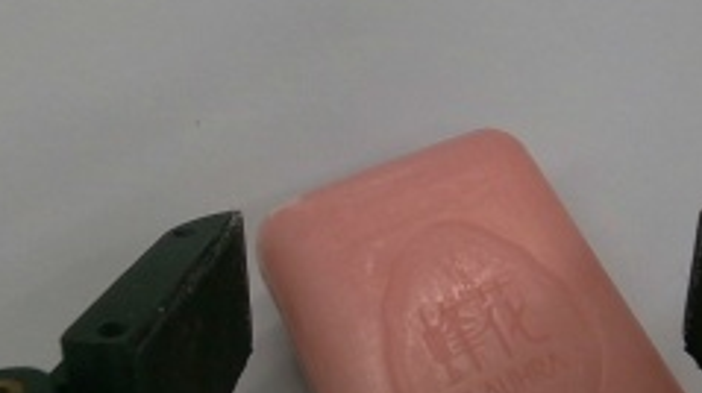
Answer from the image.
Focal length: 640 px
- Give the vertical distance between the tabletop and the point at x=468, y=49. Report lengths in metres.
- Its height is 0.000 meters.
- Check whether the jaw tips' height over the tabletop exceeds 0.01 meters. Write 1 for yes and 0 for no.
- 1
